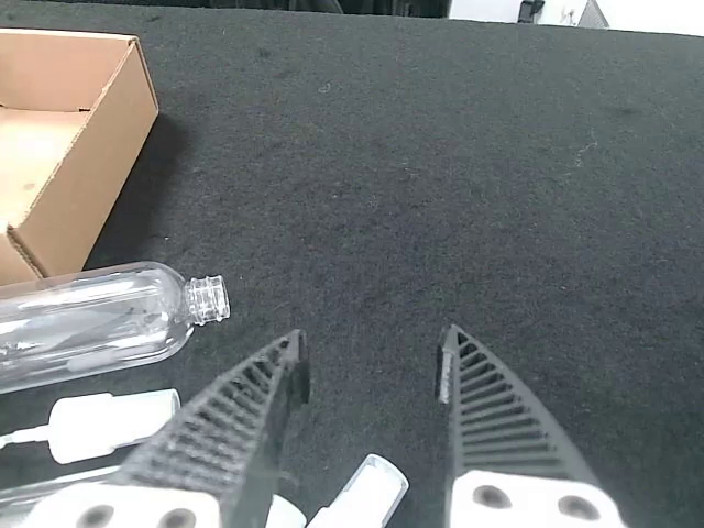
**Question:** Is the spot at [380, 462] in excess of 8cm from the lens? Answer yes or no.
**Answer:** yes

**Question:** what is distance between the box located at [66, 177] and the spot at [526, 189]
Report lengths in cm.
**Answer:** Looks like 22.5cm.

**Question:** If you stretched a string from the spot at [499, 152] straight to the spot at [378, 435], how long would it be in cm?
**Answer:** That's roughly 17.5cm.

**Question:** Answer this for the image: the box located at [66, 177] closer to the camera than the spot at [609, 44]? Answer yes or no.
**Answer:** yes

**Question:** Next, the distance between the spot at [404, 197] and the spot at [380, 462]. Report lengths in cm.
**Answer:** Best guess: 13.5cm.

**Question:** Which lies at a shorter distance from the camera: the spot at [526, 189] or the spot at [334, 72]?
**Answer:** That would be the spot at [526, 189].

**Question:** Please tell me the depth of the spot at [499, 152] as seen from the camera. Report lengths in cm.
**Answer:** Looks like 28.6cm.

